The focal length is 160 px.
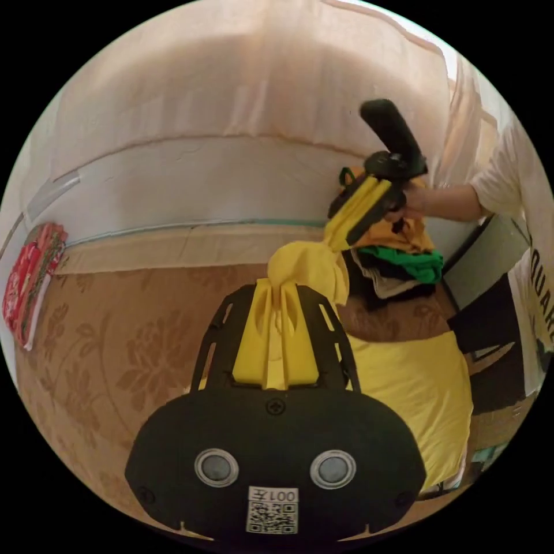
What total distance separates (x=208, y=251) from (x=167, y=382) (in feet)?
1.16

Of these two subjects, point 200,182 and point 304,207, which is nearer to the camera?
point 200,182

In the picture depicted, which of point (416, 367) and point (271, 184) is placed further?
point (271, 184)

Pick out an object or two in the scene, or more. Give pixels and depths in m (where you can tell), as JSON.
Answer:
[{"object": "wall", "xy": [202, 179], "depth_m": 0.407}, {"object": "brown patterned bed cover", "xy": [115, 346]}]

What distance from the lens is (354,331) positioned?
365 mm

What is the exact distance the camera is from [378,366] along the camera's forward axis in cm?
31.5

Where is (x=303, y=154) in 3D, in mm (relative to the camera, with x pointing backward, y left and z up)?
(-389, -67, 373)

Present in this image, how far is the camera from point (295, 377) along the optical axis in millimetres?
62

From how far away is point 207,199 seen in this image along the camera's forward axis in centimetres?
45.9

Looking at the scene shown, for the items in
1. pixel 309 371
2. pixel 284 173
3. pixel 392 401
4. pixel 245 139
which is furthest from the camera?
pixel 284 173

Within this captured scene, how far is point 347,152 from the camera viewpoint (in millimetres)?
378

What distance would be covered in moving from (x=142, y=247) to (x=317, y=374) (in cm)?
62.2

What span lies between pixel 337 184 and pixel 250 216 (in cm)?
31.6

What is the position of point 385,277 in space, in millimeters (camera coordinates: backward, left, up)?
(-393, -286, 14)

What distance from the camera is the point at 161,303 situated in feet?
1.13

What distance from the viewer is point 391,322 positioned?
1.284 ft

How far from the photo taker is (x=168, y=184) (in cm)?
39.2

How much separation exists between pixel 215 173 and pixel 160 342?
1.571ft
